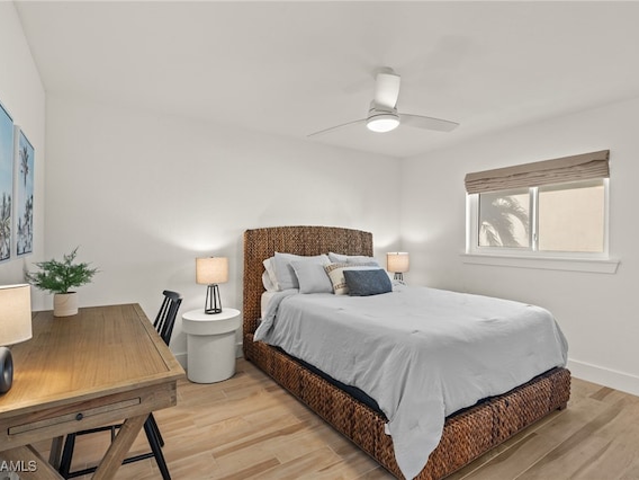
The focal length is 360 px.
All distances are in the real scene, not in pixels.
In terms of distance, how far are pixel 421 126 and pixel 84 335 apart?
102 inches

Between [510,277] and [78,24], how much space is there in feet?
14.0

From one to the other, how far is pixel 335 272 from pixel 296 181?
1355mm

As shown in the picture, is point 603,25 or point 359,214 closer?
point 603,25

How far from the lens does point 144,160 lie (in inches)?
134

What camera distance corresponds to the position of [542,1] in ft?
5.89

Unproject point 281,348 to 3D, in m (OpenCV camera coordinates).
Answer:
(-0.34, 0.98, 3.24)

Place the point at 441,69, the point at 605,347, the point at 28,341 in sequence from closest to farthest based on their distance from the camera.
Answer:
the point at 28,341, the point at 441,69, the point at 605,347

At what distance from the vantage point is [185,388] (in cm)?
313

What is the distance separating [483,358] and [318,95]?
231 centimetres

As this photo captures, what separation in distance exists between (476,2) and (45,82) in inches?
121

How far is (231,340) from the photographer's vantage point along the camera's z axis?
132 inches

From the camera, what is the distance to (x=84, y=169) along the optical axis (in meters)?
3.14

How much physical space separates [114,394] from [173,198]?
2607 millimetres

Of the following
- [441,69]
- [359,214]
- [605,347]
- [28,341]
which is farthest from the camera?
[359,214]

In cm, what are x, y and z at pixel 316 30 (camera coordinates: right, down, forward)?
(-2, -120, 205)

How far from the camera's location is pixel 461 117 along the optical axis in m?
3.50

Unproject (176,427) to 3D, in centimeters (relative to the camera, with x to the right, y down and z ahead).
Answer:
(-100, 130, 248)

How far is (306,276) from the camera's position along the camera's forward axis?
3.54 m

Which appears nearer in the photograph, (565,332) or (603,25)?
(603,25)

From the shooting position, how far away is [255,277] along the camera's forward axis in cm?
387

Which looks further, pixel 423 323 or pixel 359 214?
pixel 359 214

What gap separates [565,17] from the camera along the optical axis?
1.92 m
